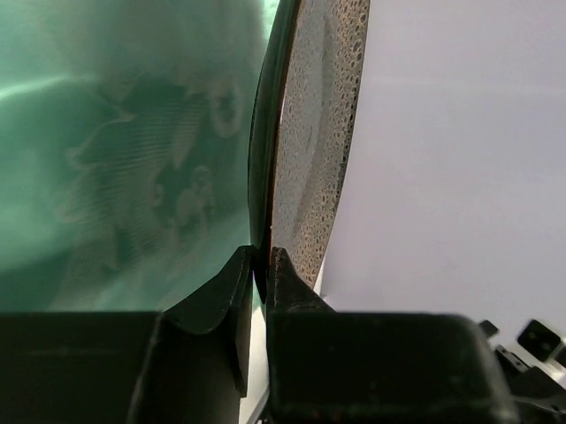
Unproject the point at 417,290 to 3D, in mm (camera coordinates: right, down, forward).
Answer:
(318, 168, 778)

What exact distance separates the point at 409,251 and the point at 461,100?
0.321 meters

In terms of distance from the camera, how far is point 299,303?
0.085m

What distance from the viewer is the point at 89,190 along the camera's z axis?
0.155m

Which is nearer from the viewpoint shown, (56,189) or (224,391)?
(224,391)

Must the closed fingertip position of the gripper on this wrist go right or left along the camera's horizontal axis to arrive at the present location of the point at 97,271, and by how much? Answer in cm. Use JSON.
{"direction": "left", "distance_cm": 8.1}

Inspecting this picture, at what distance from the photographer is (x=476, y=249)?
710 mm

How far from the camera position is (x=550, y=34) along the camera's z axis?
22.59 inches

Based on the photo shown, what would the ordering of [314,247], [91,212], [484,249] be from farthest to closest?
[484,249]
[314,247]
[91,212]

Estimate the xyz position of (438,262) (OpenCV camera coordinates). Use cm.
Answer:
(34.9, 10.2, 74.5)

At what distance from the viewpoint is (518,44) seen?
1.942ft

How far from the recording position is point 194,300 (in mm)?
87

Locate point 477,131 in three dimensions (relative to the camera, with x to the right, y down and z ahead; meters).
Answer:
(0.379, -0.159, 0.650)

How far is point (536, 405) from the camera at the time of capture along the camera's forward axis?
0.359 metres

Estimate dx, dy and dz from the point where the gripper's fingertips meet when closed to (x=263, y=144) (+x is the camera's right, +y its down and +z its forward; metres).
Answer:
(0.001, -0.039, -0.039)

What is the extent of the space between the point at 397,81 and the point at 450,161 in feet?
0.615

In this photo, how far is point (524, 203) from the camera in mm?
655

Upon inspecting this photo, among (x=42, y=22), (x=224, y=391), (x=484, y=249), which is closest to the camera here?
(x=224, y=391)

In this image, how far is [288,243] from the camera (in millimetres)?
249

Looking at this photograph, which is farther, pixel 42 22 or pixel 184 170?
pixel 184 170

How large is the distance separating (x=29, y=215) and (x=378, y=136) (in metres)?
0.674

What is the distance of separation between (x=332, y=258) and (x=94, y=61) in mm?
729

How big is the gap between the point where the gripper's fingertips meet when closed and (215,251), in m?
0.134

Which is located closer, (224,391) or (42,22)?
(224,391)

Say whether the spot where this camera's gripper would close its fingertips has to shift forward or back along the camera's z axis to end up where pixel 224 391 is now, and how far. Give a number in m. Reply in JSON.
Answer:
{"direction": "back", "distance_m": 0.082}

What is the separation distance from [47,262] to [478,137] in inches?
28.27

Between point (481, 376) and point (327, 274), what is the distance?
0.827 metres
